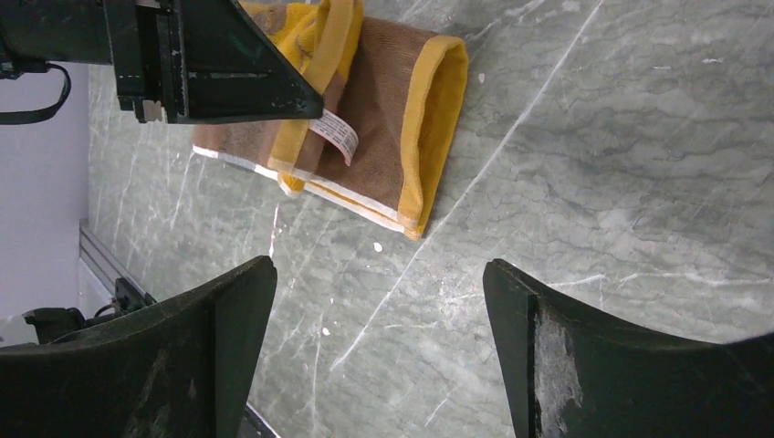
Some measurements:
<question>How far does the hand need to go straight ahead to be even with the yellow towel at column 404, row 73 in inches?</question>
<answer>approx. 4.9 inches</answer>
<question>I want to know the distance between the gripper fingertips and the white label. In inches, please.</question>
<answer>approx. 5.0 inches</answer>
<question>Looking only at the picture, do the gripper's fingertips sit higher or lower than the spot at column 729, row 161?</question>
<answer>lower</answer>
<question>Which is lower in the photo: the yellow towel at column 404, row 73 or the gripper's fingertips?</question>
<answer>the gripper's fingertips</answer>
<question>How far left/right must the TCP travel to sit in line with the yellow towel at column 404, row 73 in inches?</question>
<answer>right: 0.4 inches</answer>
